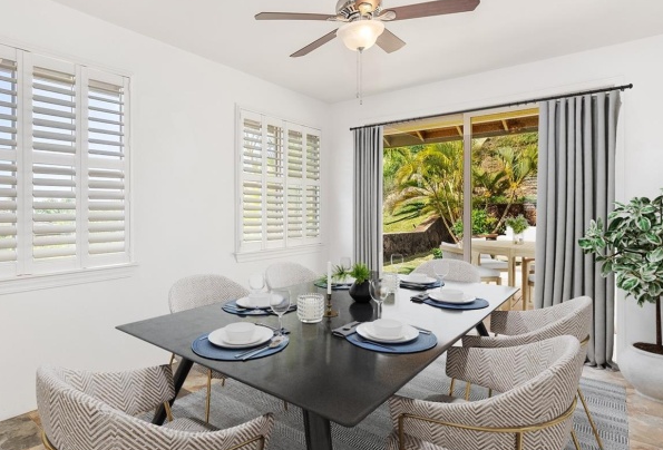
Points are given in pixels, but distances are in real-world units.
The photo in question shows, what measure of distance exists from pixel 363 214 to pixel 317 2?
2.65 metres

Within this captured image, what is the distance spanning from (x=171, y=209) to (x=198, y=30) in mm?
1394

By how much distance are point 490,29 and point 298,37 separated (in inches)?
55.4

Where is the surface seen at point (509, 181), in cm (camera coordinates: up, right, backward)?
(46, 177, -433)

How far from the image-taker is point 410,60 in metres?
3.59

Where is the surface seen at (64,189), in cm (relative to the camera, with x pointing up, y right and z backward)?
(23, -174, -240)

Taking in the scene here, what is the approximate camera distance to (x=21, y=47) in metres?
2.19

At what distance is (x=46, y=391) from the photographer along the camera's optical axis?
3.21 ft

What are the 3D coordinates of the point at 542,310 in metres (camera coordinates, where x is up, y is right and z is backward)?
(-0.48, 1.19, -2.51)

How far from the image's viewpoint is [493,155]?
4.34 metres

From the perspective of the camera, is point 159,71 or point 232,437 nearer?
point 232,437

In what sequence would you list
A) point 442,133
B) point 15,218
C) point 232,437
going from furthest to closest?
point 442,133
point 15,218
point 232,437

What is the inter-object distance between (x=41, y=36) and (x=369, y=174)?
334 centimetres

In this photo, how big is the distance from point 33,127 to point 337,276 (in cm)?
210

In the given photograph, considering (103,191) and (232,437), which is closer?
(232,437)

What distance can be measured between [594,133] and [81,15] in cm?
400

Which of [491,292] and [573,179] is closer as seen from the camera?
[491,292]

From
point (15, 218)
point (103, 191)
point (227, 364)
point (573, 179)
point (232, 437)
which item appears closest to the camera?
point (232, 437)

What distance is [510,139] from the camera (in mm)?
4274

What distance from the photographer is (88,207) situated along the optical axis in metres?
2.55

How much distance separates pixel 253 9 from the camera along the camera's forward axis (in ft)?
8.29

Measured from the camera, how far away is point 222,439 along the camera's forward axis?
1.14 metres

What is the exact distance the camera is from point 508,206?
4.36m
